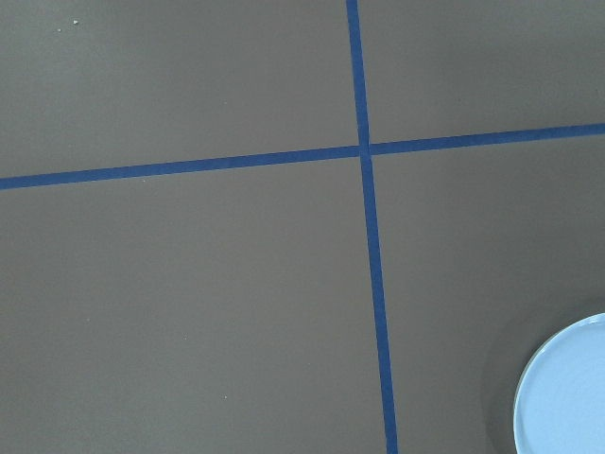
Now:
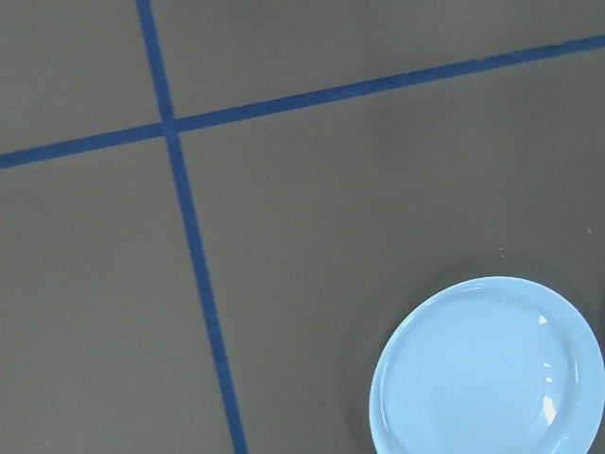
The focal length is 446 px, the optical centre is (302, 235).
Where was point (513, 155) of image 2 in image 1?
out of view
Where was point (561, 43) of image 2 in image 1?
out of view
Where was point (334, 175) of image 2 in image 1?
[496, 204]
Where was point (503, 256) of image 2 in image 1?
out of view
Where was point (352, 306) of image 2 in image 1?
[500, 320]
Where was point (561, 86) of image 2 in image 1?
out of view
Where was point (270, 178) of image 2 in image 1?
[441, 200]
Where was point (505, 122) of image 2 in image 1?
out of view
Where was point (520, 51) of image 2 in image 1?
out of view
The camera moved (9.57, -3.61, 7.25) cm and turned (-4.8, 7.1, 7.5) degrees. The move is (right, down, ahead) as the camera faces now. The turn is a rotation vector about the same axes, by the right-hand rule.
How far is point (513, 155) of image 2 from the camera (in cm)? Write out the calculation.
In image 1: out of view, so can't triangulate
Depth: about 36.1 cm
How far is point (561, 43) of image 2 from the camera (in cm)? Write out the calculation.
In image 1: out of view, so can't triangulate
Depth: about 35.8 cm
